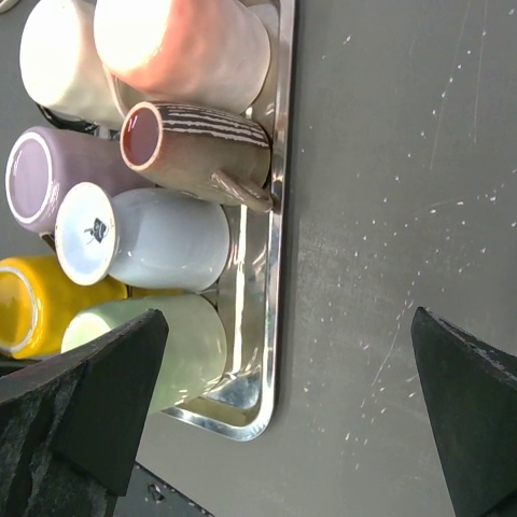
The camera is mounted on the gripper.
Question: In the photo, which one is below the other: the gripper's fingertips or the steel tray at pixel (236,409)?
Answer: the steel tray at pixel (236,409)

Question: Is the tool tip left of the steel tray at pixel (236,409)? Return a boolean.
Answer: false

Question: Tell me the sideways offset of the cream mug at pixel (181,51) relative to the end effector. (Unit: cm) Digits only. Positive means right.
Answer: -6.7

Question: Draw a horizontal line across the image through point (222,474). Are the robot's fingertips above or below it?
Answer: above

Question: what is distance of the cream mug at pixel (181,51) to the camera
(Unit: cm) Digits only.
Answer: 25.2

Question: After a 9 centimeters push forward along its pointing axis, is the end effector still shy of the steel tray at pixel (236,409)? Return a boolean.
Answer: false

